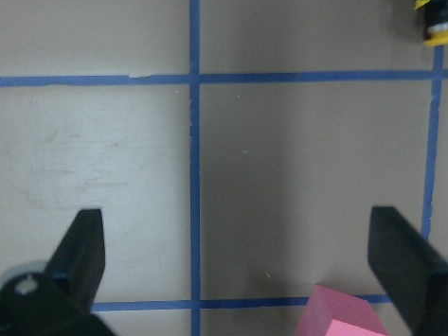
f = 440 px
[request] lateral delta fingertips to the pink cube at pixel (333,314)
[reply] Approximately 105 millimeters right.
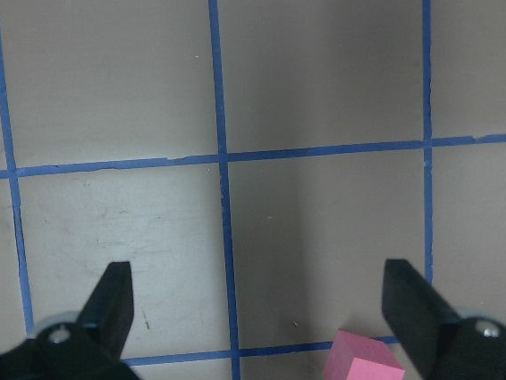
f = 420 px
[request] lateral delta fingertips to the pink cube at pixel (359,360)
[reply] Approximately 124 millimeters right.
